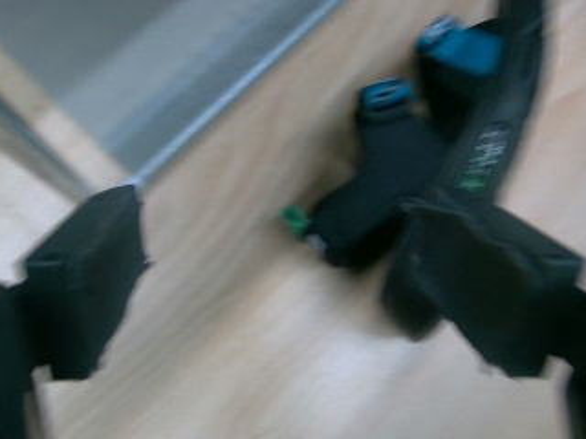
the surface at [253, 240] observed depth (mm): 229
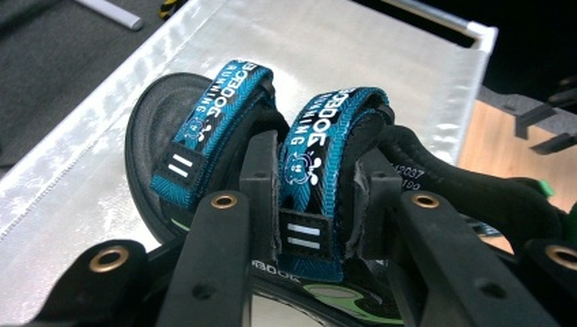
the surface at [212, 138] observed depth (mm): 97
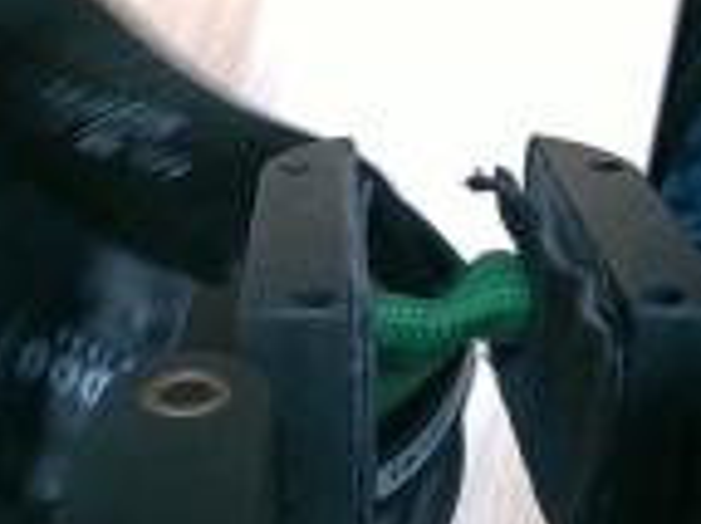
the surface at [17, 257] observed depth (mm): 147
